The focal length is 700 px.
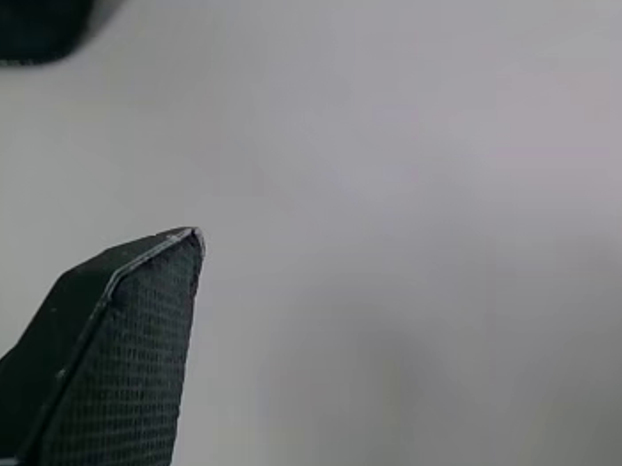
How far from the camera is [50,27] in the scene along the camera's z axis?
25.0 cm

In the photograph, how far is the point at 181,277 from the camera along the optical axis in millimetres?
93

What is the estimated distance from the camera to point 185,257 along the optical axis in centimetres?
9.4

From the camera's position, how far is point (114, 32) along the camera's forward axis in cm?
26.0

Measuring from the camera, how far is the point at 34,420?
6.0 cm

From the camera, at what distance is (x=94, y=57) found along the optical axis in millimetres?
252

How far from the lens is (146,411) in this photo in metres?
0.080

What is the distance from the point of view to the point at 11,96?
0.241 meters

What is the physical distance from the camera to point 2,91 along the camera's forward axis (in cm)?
24.4
